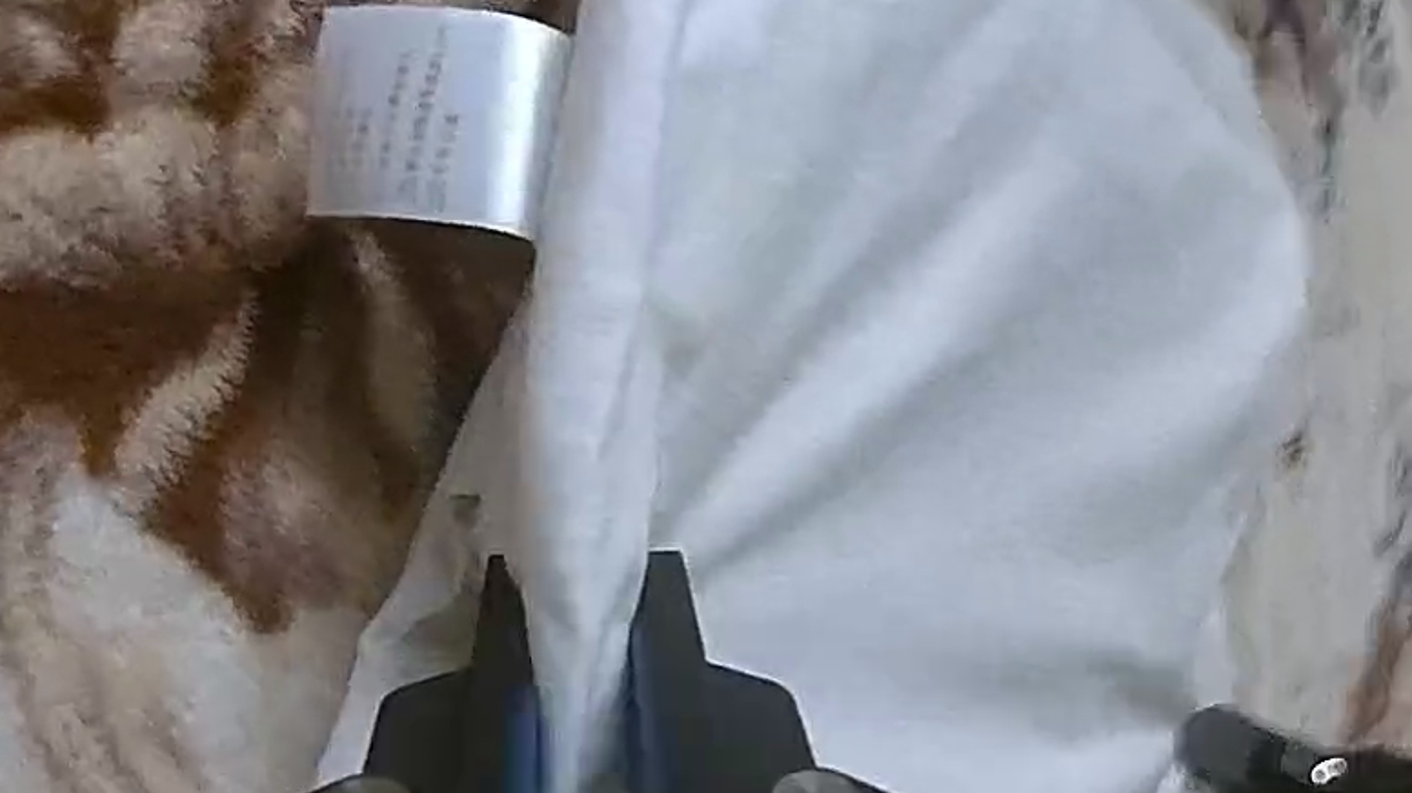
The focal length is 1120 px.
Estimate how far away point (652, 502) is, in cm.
13.1
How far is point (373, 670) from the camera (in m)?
0.139
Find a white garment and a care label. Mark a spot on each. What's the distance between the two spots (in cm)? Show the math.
White garment: pixel (910, 315), depth ≈ 15.8 cm
Care label: pixel (435, 102), depth ≈ 12.4 cm
Offset across the image ≈ 6.9 cm
Depth offset = 15.8 − 12.4 = 3.4 cm
Straight-line distance = √(offset across the image² + depth offset²) = √(6.9² + 3.4²) = 7.7 cm
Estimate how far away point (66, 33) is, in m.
0.119
